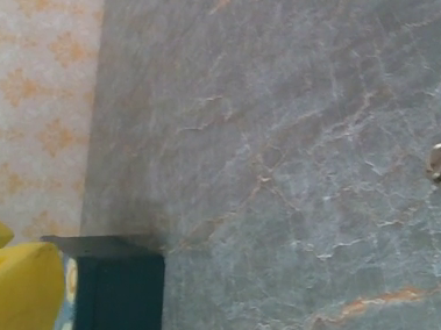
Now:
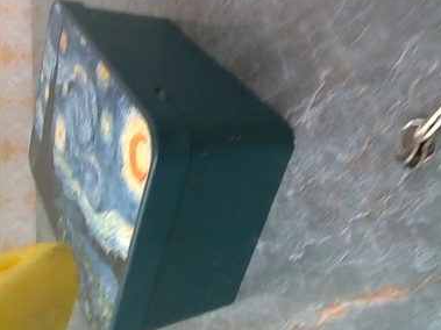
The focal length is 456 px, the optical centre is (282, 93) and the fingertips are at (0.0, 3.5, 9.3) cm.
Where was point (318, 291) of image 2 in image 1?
[342, 288]
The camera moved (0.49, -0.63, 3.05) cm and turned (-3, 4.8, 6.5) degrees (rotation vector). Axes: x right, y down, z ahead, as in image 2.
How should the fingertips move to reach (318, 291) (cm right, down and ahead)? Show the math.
Same point in image 1: (342, 288)
Lens distortion: small
With the camera's turn undone = (342, 288) rotated by (3, -4.8, -6.5) degrees = (322, 253)
Disparity in y = 253 - 291 = -38 px
Pixels from centre = 253 - 93 = 160 px
Depth = (focal length × move down - pixels from centre × move ahead) / disparity = (456 × (-0.63) - 160 × 3.05) / (-38) = (-287.28 - 488) / (-38) = -775.28 / (-38) = 20.4 cm
Right of the camera = (x - centre x) × depth / focal length = (318 - 282) × 20.4 / 456 = 1.6 cm
Down from the camera = (y - centre y) × depth / focal length = (291 - 93) × 20.4 / 456 = 8.9 cm
From the fingertips = (right, down, depth) - fingertips = (1.6, 8.9, 20.4) - (0.0, 3.5, 9.3) = (1.6, 5.4, 11.1) cm
Between the fingers? no
